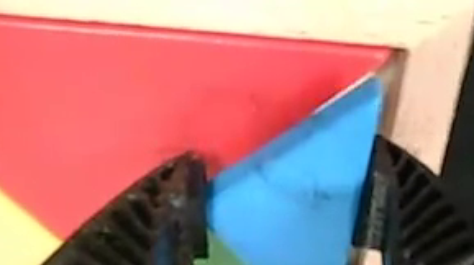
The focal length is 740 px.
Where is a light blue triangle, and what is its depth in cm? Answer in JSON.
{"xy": [286, 206], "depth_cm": 12.1}
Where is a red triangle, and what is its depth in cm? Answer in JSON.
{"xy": [63, 110], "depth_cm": 13.1}
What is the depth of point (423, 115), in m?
0.14
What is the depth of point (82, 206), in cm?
14.1
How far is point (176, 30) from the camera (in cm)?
12.5
